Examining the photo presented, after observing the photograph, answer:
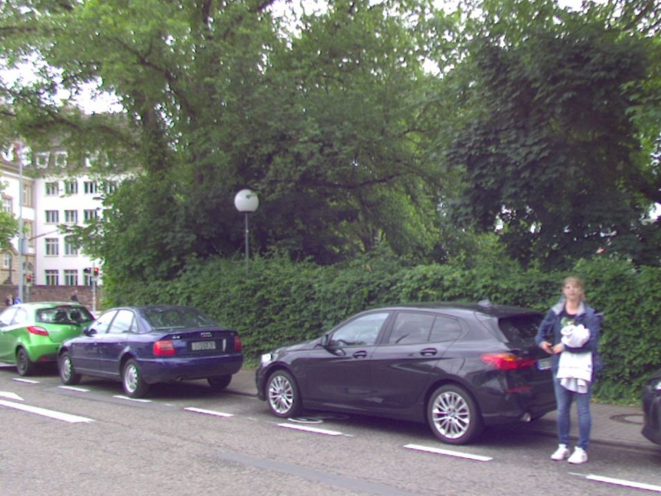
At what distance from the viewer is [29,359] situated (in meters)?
14.2

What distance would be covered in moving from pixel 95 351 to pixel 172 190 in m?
9.02

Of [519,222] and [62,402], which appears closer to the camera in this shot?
[62,402]

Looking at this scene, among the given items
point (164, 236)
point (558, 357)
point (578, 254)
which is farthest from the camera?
point (164, 236)

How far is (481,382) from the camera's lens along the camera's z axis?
6.71 meters

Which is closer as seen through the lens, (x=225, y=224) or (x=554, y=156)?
(x=554, y=156)

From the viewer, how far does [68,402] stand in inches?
418

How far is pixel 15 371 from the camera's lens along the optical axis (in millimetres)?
14388

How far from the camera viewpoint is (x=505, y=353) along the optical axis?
21.6 ft

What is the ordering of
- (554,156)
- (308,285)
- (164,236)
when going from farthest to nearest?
(164,236) > (308,285) > (554,156)

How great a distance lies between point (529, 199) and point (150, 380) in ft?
20.4

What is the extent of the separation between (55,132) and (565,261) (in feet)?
55.5

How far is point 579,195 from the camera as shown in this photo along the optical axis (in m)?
12.8

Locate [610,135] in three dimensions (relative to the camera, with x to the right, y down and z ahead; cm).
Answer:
(466, -182, 1114)

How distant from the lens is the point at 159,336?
1051 cm

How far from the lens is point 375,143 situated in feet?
47.6

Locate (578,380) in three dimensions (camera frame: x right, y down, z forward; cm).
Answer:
(223, 115, 593)

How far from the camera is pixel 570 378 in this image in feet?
19.7

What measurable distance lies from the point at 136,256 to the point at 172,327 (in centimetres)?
670

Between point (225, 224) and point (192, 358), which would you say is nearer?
point (192, 358)

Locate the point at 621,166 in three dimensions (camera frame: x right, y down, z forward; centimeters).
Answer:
(455, -123, 1044)

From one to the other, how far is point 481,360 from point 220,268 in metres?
11.2

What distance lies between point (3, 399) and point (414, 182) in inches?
536
